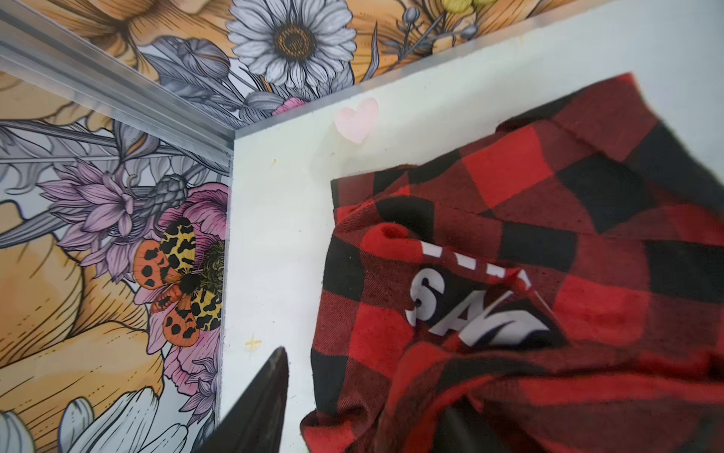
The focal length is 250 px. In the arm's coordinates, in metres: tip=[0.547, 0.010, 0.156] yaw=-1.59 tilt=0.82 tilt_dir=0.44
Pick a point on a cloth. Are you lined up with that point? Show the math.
Cloth: pixel (524, 282)
Spot straight below the gripper: (398, 336)
Offset right in the image: about 0.068 m
Offset up in the image: about 0.027 m
Image right, in the arm's axes = (cos(yaw), sin(yaw)) = (cos(-1.59), sin(-1.59)) = (-0.019, -1.000)
Image up, in the arm's axes = (-sin(yaw), cos(yaw)) = (1.000, -0.019)
Move = offset right * image right + offset up * image up = 0.068 * (-0.019, -1.000) + 0.027 * (1.000, -0.019) = (0.026, -0.069) m
New position = tip + move = (0.547, 0.010) + (0.026, -0.069) = (0.573, -0.059) m
Distance to move = sqrt(0.026^2 + (-0.069)^2) = 0.074 m
Lined up (within 0.02 m)? 0.074 >= 0.02, so no
